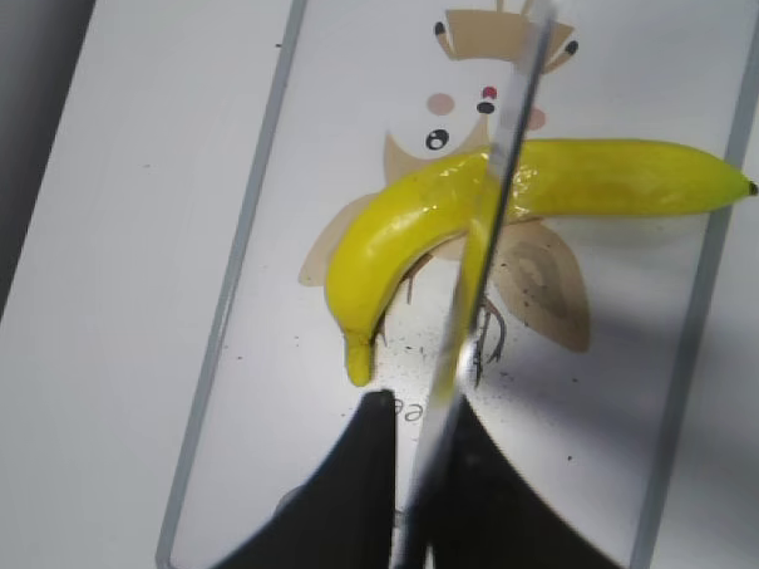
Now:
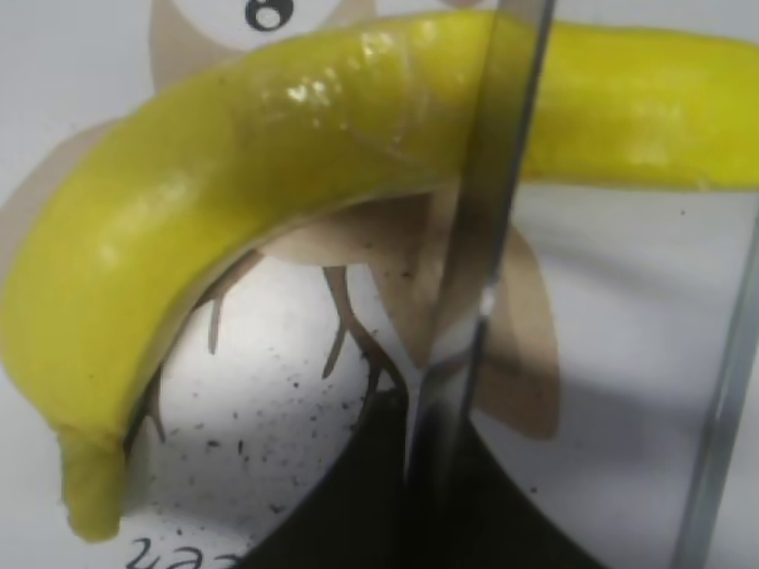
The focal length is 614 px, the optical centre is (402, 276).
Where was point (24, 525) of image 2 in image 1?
[326, 383]
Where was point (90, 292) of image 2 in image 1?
[364, 267]
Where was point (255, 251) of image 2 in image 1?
[428, 254]
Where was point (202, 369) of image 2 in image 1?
[404, 311]
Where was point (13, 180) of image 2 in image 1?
[325, 226]
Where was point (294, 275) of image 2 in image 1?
[446, 266]
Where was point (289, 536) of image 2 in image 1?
on the gripper
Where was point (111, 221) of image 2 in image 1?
[372, 238]
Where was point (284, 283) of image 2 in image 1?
[442, 269]
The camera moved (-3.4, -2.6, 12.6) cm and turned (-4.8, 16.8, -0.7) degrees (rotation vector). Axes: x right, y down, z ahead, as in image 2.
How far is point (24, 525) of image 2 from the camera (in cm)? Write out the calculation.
In image 1: (326, 383)
Lens distortion: small
With the camera's turn undone = (326, 383) rotated by (4.8, -16.8, 0.7) degrees = (131, 335)
Parallax in y = 335 - 525 = -190 px
Pixels from centre = 335 - 276 = 59 px
Depth = (focal length * move down - pixels from centre * move ahead) / parallax = (614 * (-2.6) - 59 * 12.6) / (-190) = (-1596.4 - 743.4) / (-190) = -2339.8 / (-190) = 12.3 cm
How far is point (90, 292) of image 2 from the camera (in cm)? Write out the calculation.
In image 1: (364, 267)
Lens distortion: small
With the camera's turn undone = (364, 267) rotated by (4.8, -16.8, 0.7) degrees = (174, 211)
Parallax in x = 174 - 90 = 84 px
Pixels from centre = 174 - 402 = -228 px
Depth = (focal length * move right - pixels from centre * move ahead) / parallax = (614 * (-3.4) - (-228) * 12.6) / 84 = (-2087.6 - (-2872.8)) / 84 = 785.2 / 84 = 9.3 cm
